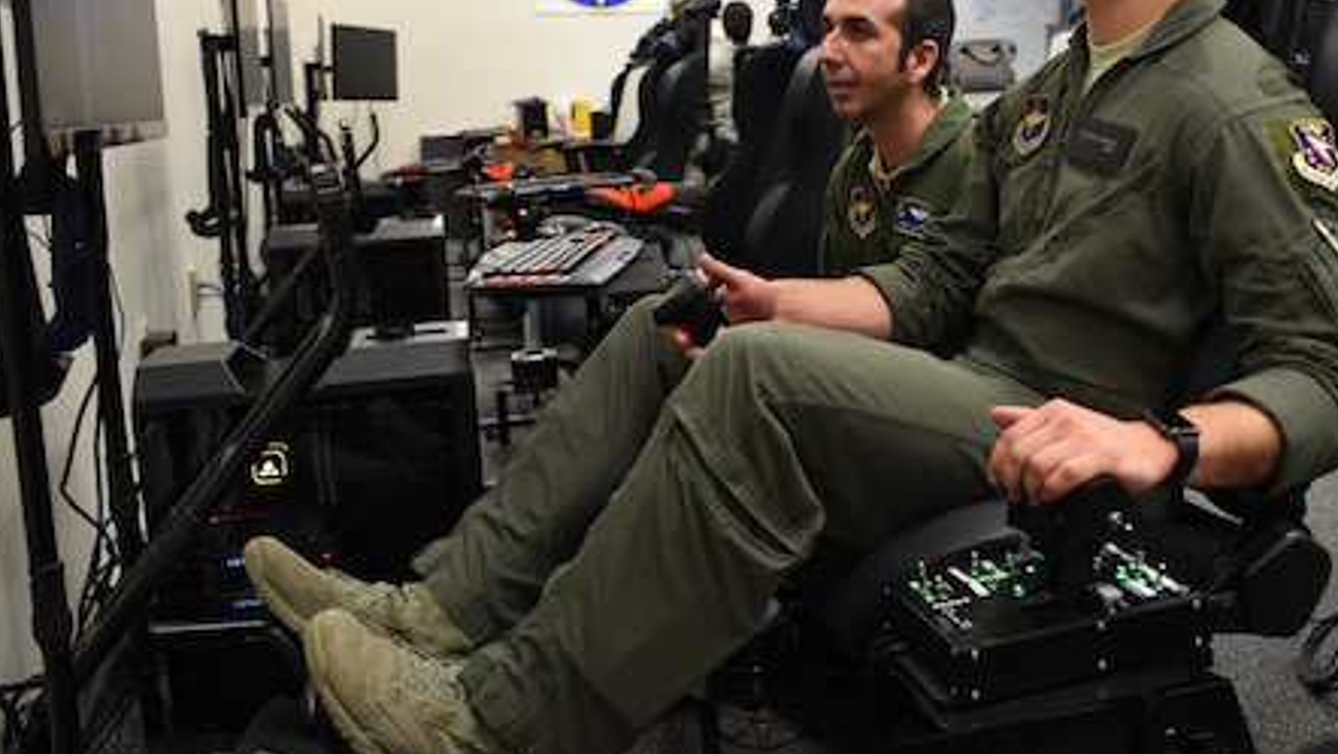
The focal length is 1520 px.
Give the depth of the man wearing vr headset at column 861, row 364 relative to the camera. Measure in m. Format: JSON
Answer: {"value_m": 1.50}
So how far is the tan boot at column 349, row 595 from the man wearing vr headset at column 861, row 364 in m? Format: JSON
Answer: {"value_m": 0.57}
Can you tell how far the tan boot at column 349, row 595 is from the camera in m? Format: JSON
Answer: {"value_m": 1.54}
